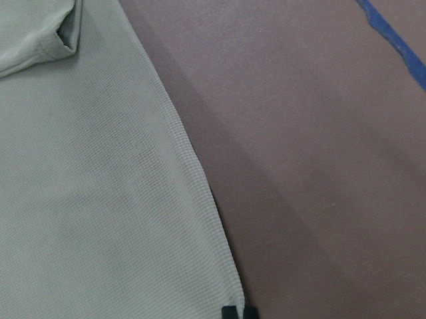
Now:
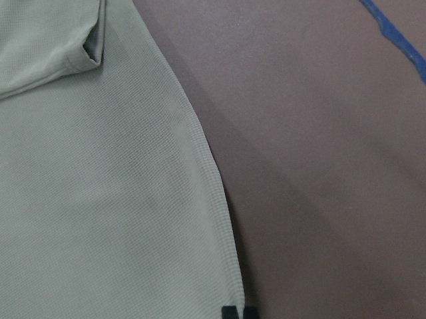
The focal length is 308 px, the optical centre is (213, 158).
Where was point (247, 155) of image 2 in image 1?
[228, 149]
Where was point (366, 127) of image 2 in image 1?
[351, 121]
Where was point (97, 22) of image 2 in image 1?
[73, 8]
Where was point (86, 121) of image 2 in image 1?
[59, 112]
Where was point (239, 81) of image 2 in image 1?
[221, 71]
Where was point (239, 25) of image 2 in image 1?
[222, 13]
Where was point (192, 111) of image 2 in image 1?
[171, 102]
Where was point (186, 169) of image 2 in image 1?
[163, 163]
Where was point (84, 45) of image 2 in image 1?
[58, 31]
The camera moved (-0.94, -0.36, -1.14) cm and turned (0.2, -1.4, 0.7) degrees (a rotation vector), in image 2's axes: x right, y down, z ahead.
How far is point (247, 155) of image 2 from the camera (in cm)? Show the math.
In image 1: (228, 149)
Lens distortion: small
Corrected for the turn = (228, 149) rotated by (-0.2, 1.4, -0.7) degrees = (235, 150)
Disparity in x = 235 - 247 = -12 px
Pixels from centre = 235 - 213 = 22 px
Depth = (focal length × move right - pixels from centre × move ahead) / disparity = (308 × (-0.94) - 22 × (-1.14)) / (-12) = (-289.52 - (-25.08)) / (-12) = -264.44 / (-12) = 22.0 cm
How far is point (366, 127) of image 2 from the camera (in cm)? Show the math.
In image 1: (351, 121)
Lens distortion: small
Corrected for the turn = (351, 121) rotated by (-0.2, 1.4, -0.7) degrees = (360, 120)
Disparity in y = 120 - 127 = -7 px, too small to triangulate
Depth by eye ≈ 20.3 cm
